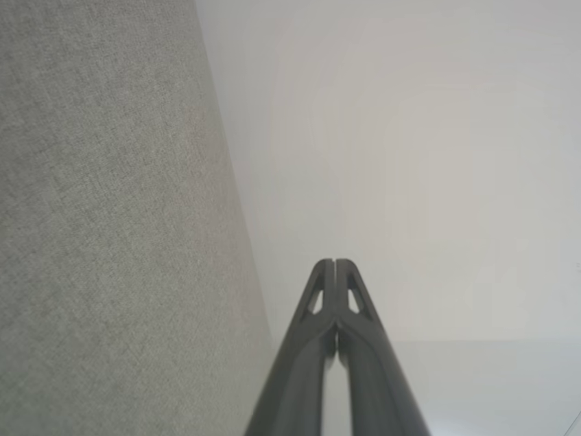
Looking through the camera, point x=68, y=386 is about 0.17 m away.
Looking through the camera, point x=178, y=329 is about 0.27 m away.
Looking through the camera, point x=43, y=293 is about 0.16 m away.
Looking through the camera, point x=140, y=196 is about 0.23 m away.
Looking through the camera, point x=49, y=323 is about 0.16 m away.
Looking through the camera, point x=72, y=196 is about 0.18 m away.
